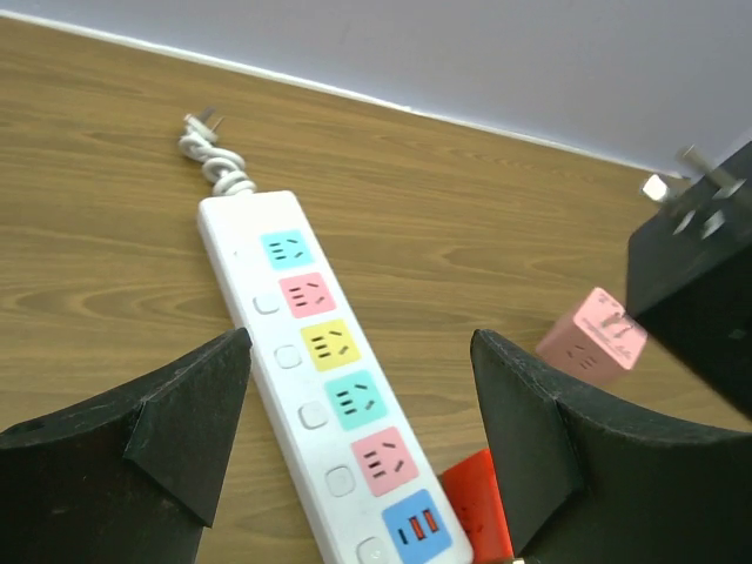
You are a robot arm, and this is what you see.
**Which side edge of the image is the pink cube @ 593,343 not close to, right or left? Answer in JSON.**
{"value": "left"}

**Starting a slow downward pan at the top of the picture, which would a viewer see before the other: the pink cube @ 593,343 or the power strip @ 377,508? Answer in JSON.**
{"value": "the pink cube"}

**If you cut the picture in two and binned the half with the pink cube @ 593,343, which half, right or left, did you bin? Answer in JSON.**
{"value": "right"}

